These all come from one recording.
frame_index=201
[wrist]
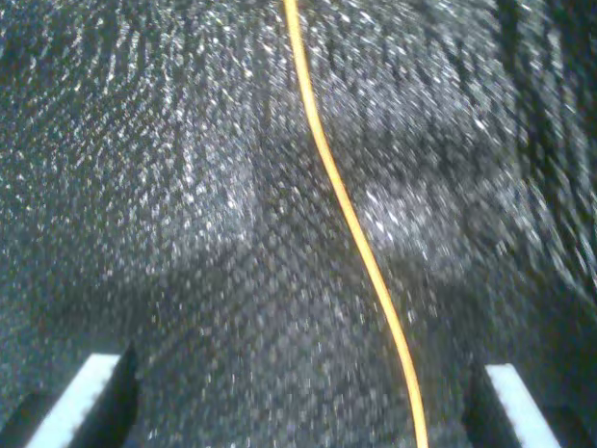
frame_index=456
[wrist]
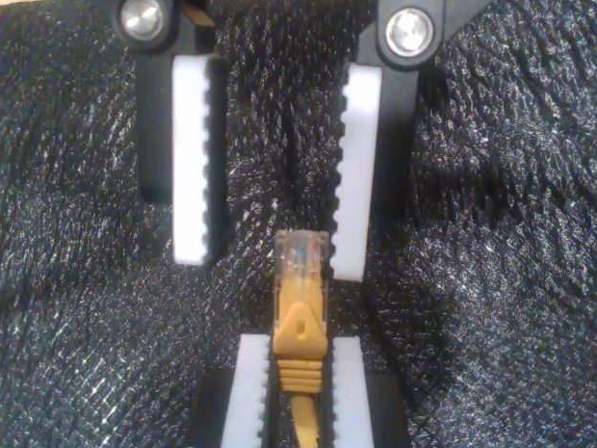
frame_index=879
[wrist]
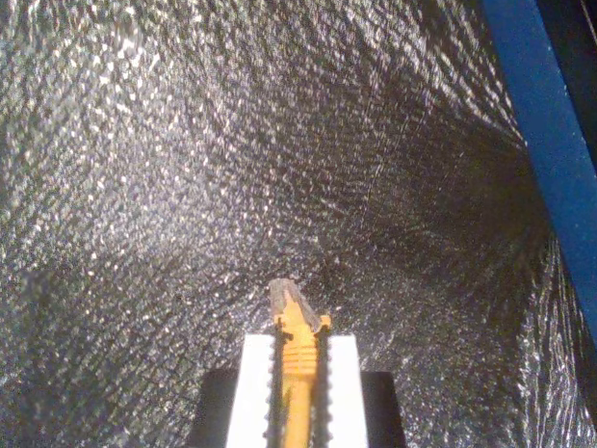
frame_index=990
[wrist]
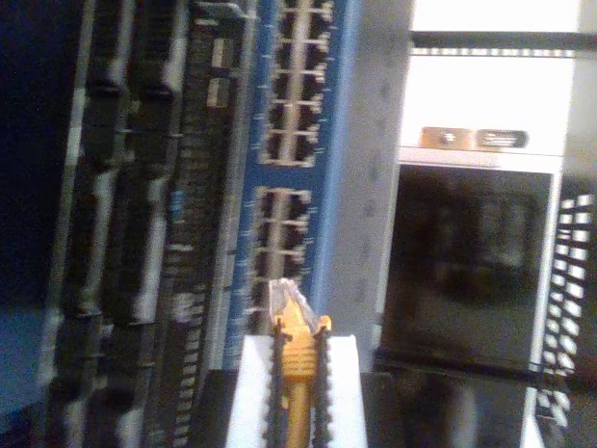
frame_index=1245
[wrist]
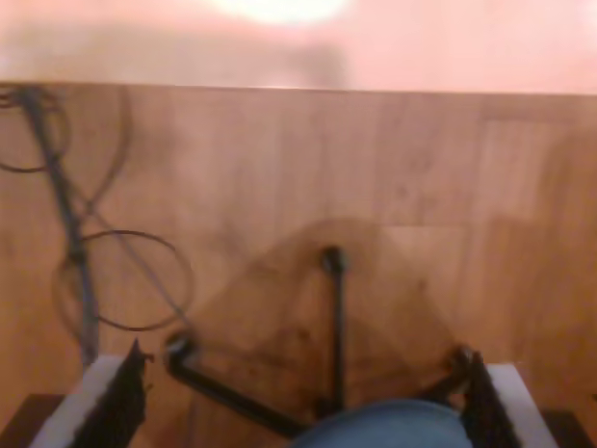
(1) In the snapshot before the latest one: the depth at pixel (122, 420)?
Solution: 11.1 inches
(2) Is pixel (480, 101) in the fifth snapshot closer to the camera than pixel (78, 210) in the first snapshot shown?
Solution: No
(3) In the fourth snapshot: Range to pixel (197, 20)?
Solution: 11.0 inches
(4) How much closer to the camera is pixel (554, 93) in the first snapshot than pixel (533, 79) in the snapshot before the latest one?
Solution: 54.4 inches
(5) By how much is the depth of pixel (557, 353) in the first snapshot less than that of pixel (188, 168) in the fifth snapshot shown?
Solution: 11.9 inches
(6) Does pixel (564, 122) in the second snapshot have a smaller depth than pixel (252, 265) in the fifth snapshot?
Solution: Yes
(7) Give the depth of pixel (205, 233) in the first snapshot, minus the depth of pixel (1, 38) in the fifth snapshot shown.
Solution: 1.9 inches
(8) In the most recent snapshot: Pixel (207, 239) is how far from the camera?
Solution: 26.0 inches
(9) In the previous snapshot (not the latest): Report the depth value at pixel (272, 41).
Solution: 11.0 inches
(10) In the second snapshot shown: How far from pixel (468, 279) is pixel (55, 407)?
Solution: 10.9 inches
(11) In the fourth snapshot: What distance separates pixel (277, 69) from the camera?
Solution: 11.0 inches
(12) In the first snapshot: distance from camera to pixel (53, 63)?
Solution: 13.4 inches
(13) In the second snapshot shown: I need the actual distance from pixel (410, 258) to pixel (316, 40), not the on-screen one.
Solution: 6.1 inches
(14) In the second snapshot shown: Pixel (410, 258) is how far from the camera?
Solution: 14.1 inches
